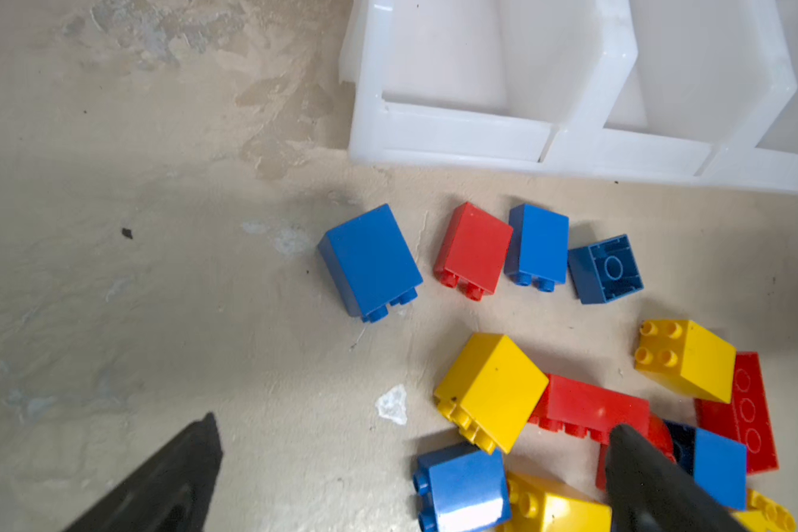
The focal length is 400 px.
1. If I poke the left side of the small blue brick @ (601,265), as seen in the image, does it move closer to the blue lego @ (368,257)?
No
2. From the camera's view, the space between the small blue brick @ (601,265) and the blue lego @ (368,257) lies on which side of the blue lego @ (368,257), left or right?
Right
